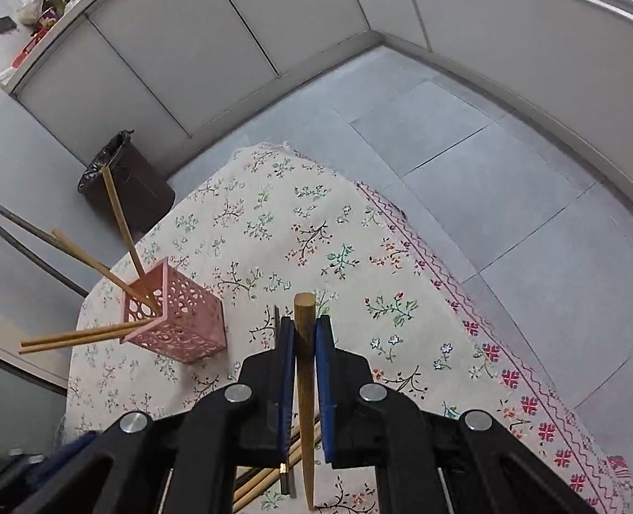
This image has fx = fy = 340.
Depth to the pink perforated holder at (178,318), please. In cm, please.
Its depth is about 30.9 cm.
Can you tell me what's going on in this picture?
A black gripper holds a wooden stick upright over a cloth-covered table, with a pink holder containing more sticks off to the left.
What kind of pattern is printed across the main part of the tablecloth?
Small flowers and leafy sprigs
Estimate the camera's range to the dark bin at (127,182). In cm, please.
Close to 94.7 cm.
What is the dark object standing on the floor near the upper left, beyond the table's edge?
It is a dark trash bin with a bag lining it.
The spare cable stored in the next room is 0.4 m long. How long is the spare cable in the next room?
0.4 m
